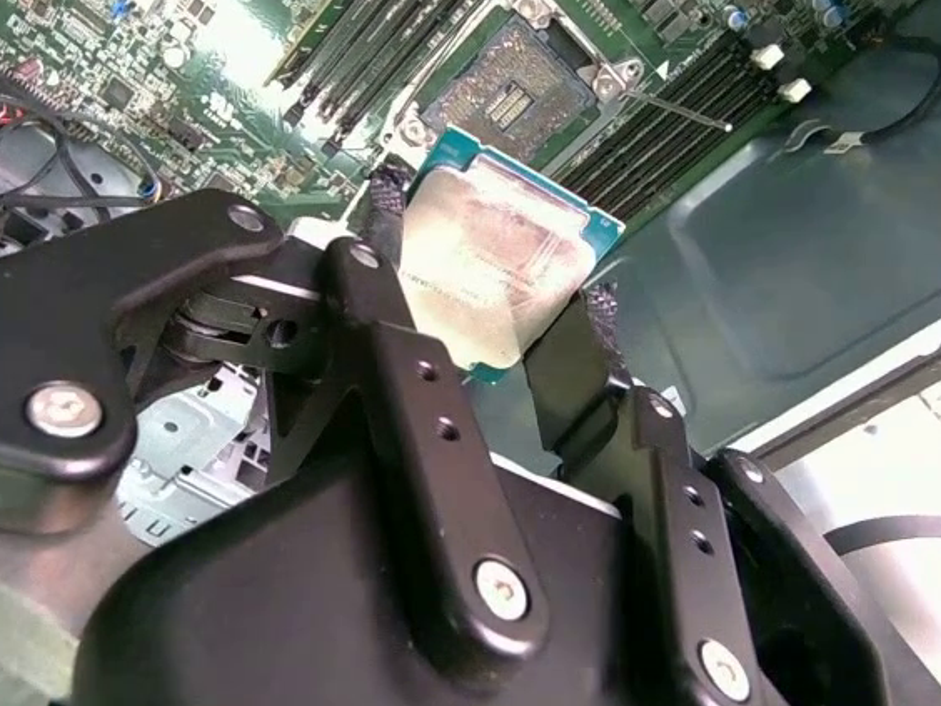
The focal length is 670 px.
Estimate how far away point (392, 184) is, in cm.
14.2
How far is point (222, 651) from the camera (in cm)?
5.2
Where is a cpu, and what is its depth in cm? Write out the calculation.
Pixel: (499, 264)
Edges: (404, 212), (563, 307)
Size in pixels = √((563 - 404)² + (307 - 212)²) = 185 px
Physical size ≈ 4.2 cm
Depth = focal length · physical size / size in pixels = 670 · 4.2 / 185 = 15.2 cm
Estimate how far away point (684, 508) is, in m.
0.090
